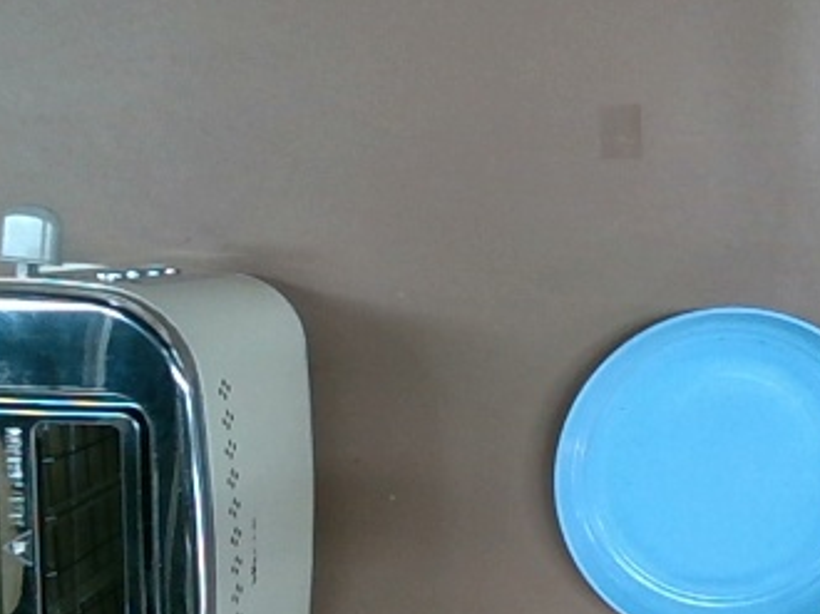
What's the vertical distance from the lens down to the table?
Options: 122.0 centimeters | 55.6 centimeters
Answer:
55.6 centimeters
